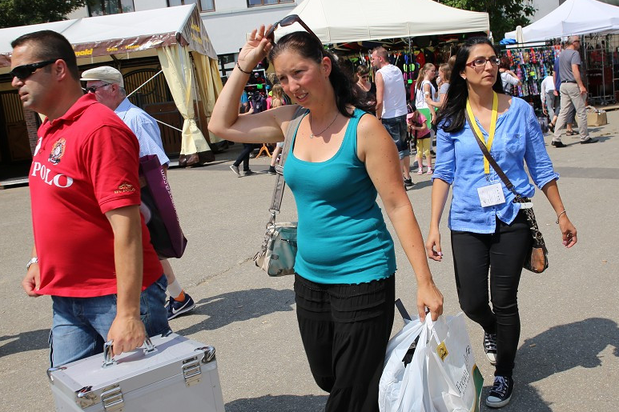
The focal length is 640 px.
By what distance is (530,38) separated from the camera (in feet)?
60.0

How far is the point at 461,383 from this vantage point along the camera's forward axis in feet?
8.22

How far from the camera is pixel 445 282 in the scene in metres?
5.18

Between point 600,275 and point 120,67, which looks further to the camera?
point 120,67

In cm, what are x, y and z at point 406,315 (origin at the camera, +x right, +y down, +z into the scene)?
(40, 46, 265)

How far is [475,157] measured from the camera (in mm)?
3226

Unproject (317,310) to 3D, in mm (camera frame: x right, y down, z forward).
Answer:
(32, 411, 2534)

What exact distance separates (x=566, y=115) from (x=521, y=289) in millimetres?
8564

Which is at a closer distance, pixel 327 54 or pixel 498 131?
pixel 327 54

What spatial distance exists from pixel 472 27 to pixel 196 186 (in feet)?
22.4

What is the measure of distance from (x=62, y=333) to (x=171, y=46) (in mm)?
11800

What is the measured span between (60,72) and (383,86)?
21.5 feet

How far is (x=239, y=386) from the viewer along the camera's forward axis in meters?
3.74

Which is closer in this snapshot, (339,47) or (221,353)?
(221,353)

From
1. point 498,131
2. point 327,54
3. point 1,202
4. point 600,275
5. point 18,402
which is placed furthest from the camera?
point 1,202

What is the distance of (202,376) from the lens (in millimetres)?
2273

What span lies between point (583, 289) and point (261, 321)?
2.39m

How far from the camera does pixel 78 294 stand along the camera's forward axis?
2.38 metres

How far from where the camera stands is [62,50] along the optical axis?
96.4 inches

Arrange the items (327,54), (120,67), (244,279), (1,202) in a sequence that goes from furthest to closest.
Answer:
1. (120,67)
2. (1,202)
3. (244,279)
4. (327,54)

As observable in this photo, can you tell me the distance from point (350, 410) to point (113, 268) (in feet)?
3.40

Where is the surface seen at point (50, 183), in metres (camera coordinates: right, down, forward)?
(-0.93, -0.08, 2.33)

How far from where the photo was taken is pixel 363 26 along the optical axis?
1359 centimetres
